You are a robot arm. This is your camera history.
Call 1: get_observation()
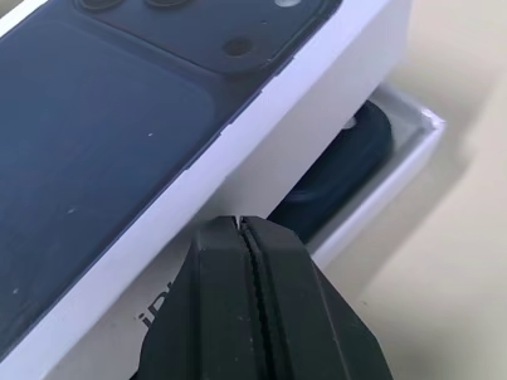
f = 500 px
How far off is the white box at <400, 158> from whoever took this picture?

14.3 cm

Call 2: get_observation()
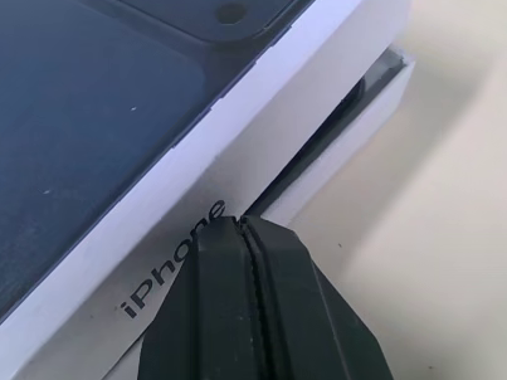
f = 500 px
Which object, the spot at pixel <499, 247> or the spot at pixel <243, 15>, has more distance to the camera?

the spot at pixel <499, 247>

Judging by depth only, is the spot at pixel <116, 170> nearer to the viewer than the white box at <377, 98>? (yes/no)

yes

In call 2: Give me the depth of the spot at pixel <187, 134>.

9.2 cm

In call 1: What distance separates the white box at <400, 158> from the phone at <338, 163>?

2.0 cm

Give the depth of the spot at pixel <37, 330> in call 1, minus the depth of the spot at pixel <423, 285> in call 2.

-4.9 cm

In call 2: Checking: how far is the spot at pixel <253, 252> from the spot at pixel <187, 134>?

2.8 cm

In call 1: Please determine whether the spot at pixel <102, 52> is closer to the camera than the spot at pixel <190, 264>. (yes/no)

no

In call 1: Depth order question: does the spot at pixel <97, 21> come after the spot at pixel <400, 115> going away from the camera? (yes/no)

no

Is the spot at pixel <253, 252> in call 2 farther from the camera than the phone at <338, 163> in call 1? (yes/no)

no

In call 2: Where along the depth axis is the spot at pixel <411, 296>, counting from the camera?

13.0 cm

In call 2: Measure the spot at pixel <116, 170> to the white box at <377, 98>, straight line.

7.3 cm

